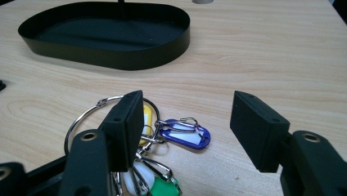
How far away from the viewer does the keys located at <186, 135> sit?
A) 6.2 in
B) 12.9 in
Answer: A
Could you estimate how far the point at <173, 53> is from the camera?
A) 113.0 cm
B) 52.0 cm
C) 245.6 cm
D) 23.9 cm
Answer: D
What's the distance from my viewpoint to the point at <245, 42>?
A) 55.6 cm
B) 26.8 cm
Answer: B
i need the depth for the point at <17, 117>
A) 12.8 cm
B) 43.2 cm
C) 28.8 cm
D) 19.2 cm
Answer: D
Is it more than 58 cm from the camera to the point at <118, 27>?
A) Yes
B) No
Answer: B
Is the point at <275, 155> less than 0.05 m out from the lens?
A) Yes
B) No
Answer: B
